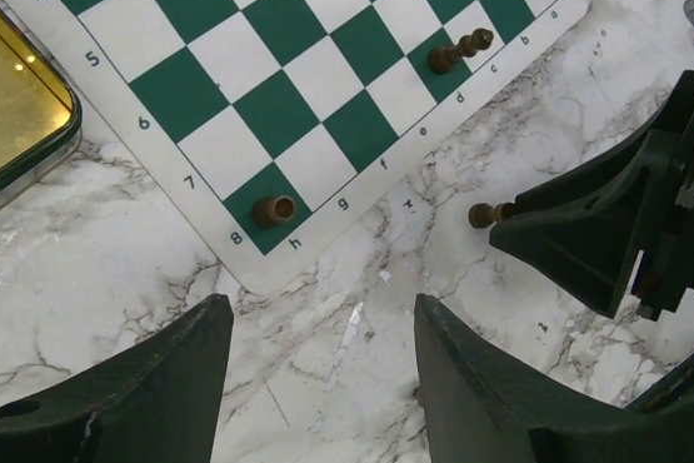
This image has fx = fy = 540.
<question>How far do I shift left or right to line up with the small dark pawn @ 447,55, in centimeters?</question>
<answer>7.0 right</answer>
<question>Gripper needs to go left or right to reach the board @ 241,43?</question>
<answer>left</answer>
<question>how far ahead of the gripper tips is the board along its axis
Report lengths in centimeters. Digits only.</question>
<answer>18.8</answer>
